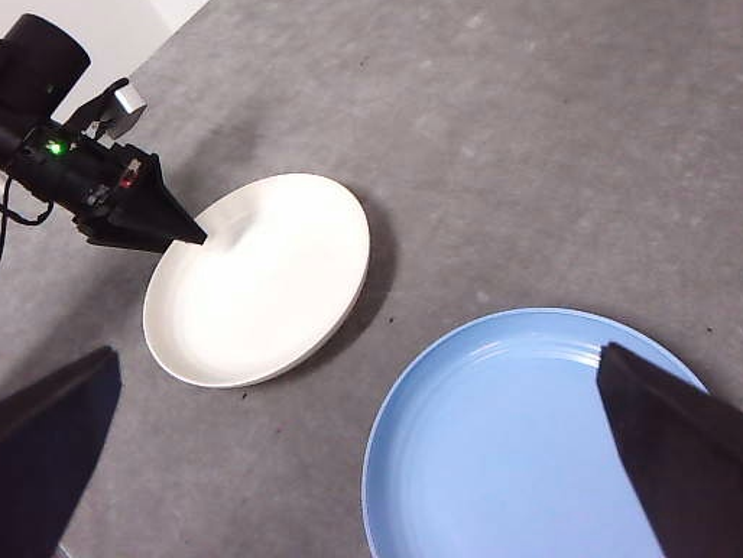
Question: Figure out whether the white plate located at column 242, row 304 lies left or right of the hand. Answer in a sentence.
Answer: To bring the tool in line with the white plate located at column 242, row 304, nudge it left.

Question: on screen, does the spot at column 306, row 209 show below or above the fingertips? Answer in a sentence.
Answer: In the frame, the spot at column 306, row 209 is above the fingertips.

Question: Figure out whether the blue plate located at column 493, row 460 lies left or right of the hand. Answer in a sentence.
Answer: To bring the tool in line with the blue plate located at column 493, row 460, nudge it right.

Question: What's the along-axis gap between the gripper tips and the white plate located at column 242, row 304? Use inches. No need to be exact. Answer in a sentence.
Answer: To be level with the white plate located at column 242, row 304, the gripper must still advance 14 inches.

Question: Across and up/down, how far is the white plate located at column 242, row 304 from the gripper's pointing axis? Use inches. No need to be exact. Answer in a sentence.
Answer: Aligning the claw with the white plate located at column 242, row 304 in the gripper's frame takes 4 inches to the left and 8 inches down.

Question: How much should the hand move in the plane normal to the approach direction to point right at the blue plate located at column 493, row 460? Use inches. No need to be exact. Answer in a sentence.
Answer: The in-plane displacement from the gripper axis to the blue plate located at column 493, row 460 amounts to 3 inches to the right and 8 inches down.

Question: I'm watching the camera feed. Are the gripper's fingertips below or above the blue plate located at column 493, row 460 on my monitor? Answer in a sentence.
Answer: In the photo, the gripper's fingertips are above the blue plate located at column 493, row 460.

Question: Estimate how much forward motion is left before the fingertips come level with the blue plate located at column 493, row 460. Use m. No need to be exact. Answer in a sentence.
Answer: Depth-wise, along the approach, the blue plate located at column 493, row 460 lies in front of the fingers by 0.20 metres.

